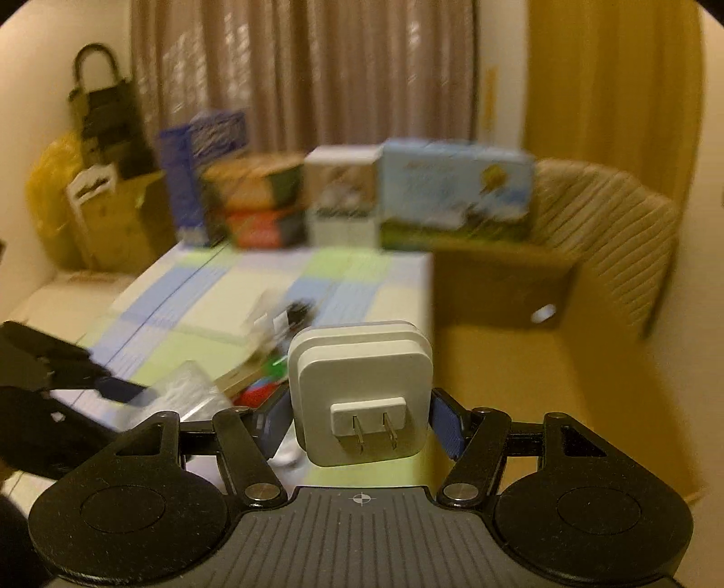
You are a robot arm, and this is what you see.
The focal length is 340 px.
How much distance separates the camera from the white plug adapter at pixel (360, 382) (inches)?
~4.6 inches.

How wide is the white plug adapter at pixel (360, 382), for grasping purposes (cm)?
~5.0 centimetres.

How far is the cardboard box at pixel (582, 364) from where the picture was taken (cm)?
~35.8 centimetres.

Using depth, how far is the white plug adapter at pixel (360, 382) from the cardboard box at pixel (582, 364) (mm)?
~370 millimetres.

